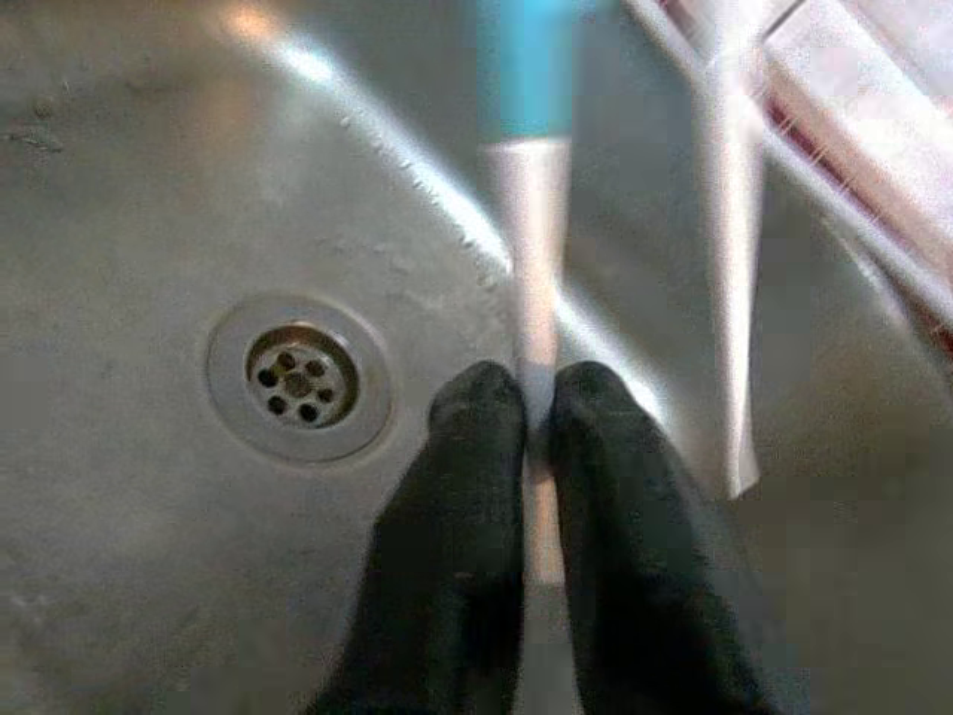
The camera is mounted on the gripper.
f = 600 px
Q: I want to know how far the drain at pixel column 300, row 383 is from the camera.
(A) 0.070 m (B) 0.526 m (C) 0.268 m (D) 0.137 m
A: (C) 0.268 m
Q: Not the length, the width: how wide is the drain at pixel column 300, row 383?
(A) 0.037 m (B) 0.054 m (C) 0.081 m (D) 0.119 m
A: (C) 0.081 m
